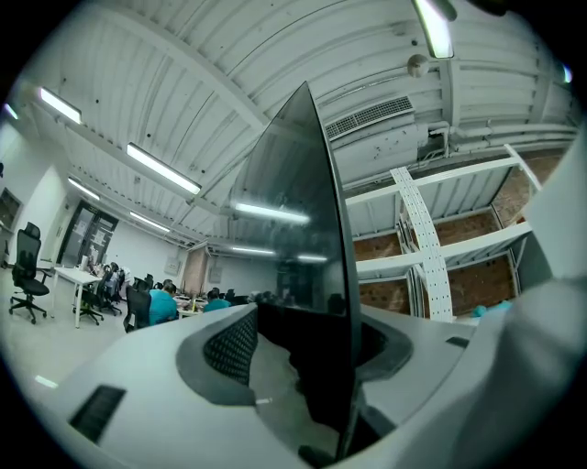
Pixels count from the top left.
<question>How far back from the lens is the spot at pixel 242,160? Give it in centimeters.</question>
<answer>165.2 cm.</answer>
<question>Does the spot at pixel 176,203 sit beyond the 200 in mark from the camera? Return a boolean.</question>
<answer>False</answer>
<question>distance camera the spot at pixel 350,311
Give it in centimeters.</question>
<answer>6.5 cm.</answer>
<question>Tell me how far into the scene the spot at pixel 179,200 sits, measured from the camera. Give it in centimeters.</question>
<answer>241.1 cm.</answer>
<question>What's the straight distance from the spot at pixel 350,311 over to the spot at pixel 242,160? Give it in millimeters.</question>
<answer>2019 mm.</answer>
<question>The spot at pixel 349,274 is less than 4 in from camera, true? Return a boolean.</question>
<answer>True</answer>
